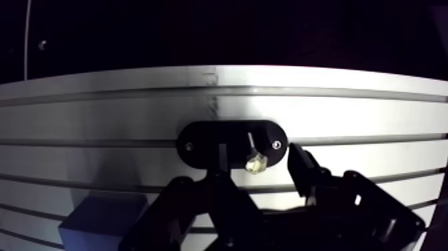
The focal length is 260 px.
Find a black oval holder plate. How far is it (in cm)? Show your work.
Location: (206, 134)
Edge pixels: (231, 121), (232, 168)
Size in the image = √((232 - 231)² + (168 - 121)²) = 47 px
Real size ≈ 4.4 cm
Distance = focal length × real size / size in the image = 260 × 4.4 / 47 = 24.3 cm
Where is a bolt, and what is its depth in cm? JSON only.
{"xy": [277, 144], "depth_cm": 23.4}
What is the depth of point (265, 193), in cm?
25.8
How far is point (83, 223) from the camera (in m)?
0.205
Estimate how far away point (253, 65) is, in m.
0.231
